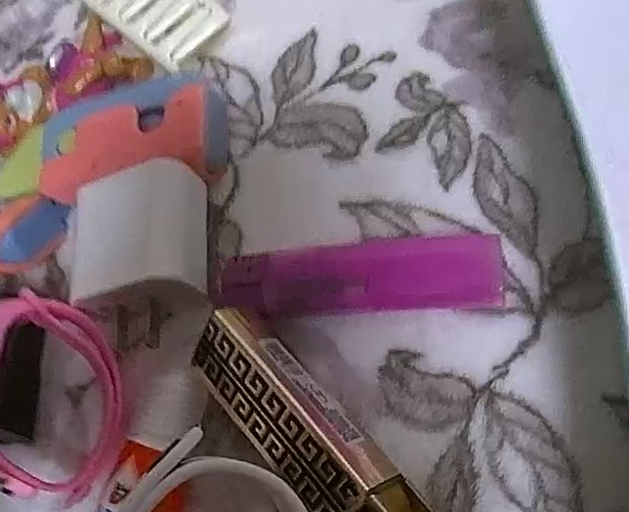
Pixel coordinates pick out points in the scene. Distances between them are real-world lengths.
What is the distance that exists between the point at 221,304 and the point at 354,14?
12.2 centimetres

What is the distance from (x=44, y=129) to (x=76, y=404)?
0.359ft

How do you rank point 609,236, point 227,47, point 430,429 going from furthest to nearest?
point 227,47 > point 430,429 > point 609,236

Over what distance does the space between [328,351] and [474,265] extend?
47 millimetres

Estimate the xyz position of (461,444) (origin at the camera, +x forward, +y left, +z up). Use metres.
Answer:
(0.144, -0.038, -0.045)

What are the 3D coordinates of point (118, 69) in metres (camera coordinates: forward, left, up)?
(0.223, 0.072, 0.078)

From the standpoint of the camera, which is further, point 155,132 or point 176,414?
point 155,132

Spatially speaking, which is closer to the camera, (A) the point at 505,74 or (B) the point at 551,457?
(B) the point at 551,457

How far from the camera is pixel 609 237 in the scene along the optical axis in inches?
4.81

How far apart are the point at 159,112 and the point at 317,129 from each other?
54 millimetres

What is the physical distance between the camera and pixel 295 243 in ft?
0.607

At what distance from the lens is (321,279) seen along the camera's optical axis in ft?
0.544

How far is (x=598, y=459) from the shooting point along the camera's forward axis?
0.431 ft

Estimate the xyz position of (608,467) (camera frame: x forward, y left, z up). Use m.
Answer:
(0.130, -0.075, -0.046)

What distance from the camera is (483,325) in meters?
0.155

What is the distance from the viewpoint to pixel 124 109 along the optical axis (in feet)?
0.668

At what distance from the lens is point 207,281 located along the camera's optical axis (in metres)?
0.184

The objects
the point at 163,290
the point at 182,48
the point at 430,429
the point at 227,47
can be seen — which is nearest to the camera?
the point at 430,429

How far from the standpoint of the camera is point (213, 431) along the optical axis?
6.63 inches

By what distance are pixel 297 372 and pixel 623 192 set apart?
0.345 ft

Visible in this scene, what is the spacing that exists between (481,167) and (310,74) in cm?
7.2

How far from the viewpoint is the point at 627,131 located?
0.526 feet
